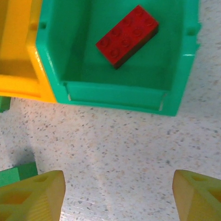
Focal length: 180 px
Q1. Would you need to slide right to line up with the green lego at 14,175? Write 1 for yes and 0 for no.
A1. 0

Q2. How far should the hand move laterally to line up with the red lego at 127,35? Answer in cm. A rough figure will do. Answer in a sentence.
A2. The TCP must translate sideways to align with the red lego at 127,35, by 1 cm right.

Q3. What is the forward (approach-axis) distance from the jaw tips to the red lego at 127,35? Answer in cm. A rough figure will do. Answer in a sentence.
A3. The red lego at 127,35 lies ahead of the gripper tips, along the gripper axis, by 14 cm.

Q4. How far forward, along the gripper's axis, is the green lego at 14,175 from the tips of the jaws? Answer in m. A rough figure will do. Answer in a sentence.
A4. The fingertips would come level with the green lego at 14,175 after a forward move of 0.07 m.

